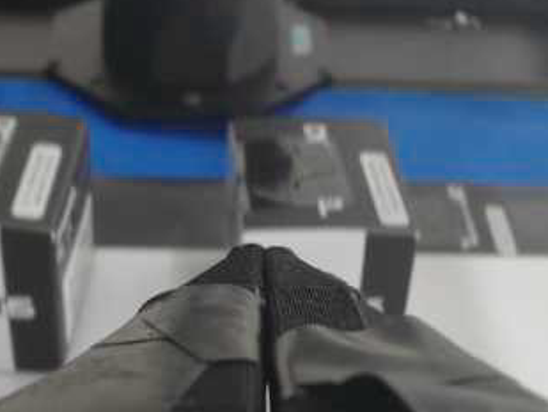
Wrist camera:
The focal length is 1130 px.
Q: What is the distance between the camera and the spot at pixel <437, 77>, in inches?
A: 34.1 inches.
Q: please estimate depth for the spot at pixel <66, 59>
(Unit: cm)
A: 82.6 centimeters.
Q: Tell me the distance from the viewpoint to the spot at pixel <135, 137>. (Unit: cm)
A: 76.3 centimeters.
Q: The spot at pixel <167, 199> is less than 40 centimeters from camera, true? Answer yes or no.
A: No.
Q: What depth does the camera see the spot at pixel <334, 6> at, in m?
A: 0.968 meters.
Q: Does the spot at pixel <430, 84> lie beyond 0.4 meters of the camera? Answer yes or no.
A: Yes.
